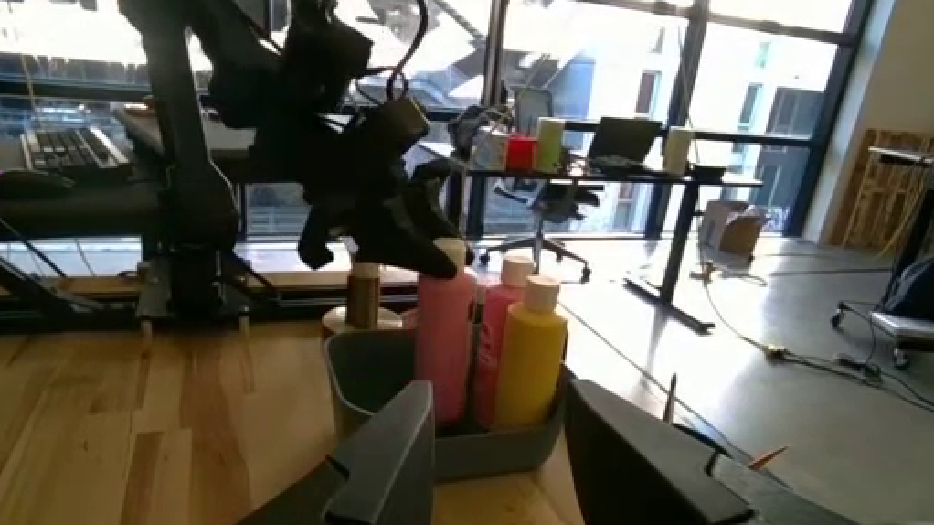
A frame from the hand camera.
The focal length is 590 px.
**how far is the small yellow bottle @ (529, 357) in front of gripper along the direction its pointing
I need it in meters. Number only.**
0.330

**Are my finger tips less than 0.6m off from the pink squeeze bottle @ (445, 293)? Write 1 for yes and 0 for no.**
1

**Sideways move to line up with the small yellow bottle @ (529, 357), please. I need it in meters.**
right 0.049

